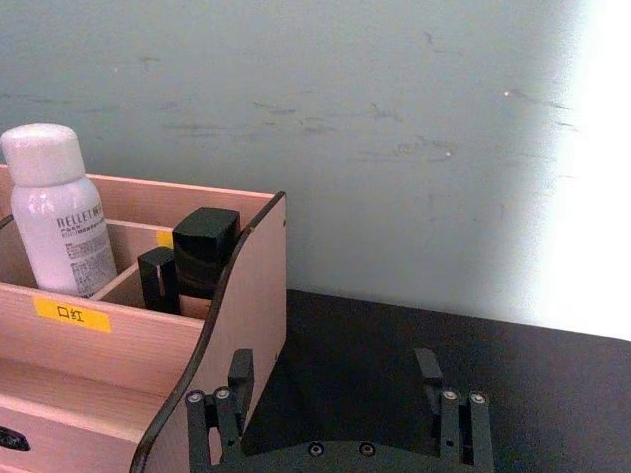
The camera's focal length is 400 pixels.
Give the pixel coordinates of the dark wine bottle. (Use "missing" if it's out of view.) missing
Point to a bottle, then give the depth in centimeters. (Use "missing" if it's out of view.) (62, 217), 21.5 cm
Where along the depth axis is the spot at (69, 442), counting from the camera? 17.1 cm.
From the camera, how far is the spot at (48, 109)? 40.8 cm.
